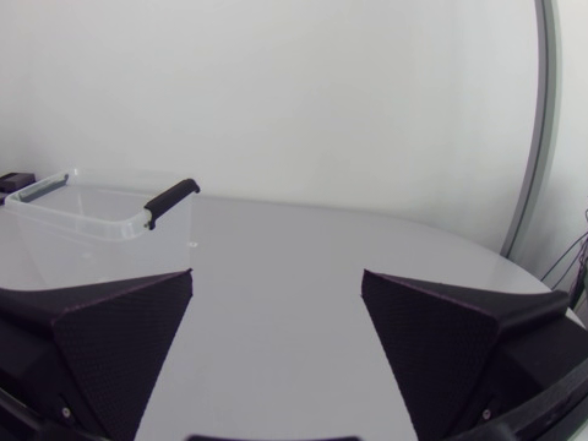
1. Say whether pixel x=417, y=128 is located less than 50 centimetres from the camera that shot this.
no
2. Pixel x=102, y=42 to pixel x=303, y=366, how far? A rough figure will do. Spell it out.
one hundred one centimetres
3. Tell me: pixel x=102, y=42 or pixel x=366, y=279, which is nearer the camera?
pixel x=366, y=279
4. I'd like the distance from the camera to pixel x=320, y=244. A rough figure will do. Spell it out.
fifty-nine centimetres
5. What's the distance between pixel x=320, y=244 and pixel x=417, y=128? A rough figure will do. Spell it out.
forty-two centimetres
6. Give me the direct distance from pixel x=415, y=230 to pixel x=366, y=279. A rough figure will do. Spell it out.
sixty-five centimetres
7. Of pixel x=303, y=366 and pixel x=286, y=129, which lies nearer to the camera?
pixel x=303, y=366
